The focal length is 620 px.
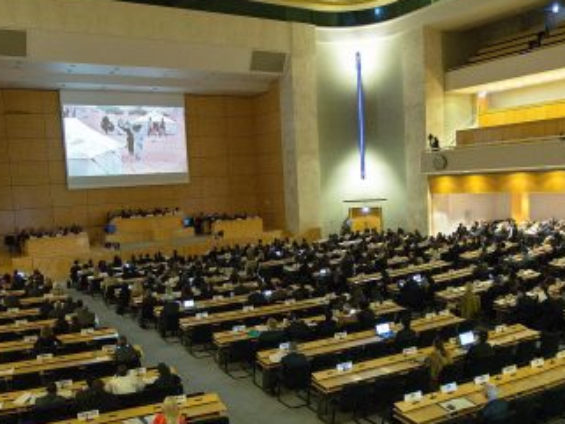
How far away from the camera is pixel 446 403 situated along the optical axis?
730 cm

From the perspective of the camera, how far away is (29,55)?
24763mm

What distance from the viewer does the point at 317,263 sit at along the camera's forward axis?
1924 cm

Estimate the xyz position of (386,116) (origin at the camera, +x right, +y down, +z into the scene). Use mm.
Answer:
(5201, -4701, 30437)

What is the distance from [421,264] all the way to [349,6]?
1681 cm

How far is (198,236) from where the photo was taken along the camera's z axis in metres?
30.2

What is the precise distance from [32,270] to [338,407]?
61.6ft

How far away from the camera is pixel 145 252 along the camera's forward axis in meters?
27.1

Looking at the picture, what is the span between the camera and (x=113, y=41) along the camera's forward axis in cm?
2568

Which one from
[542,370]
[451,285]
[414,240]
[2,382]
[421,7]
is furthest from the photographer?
[421,7]

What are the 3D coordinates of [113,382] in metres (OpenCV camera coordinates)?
(-2.30, 2.36, 8.64)

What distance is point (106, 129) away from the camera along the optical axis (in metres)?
29.8

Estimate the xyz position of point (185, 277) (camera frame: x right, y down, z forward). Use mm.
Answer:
(-2627, 1811, 17240)

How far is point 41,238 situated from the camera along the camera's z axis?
2542 cm

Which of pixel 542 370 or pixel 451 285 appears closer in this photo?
pixel 542 370

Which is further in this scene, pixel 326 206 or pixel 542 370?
pixel 326 206

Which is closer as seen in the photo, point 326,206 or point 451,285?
point 451,285

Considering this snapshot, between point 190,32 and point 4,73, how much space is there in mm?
7808

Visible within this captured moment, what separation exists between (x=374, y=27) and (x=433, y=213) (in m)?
9.65

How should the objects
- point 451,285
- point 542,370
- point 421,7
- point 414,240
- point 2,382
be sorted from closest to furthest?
point 542,370
point 2,382
point 451,285
point 414,240
point 421,7

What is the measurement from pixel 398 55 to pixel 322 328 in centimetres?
2135

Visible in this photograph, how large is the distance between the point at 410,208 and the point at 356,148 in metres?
4.31

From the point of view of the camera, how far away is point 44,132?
29491 mm
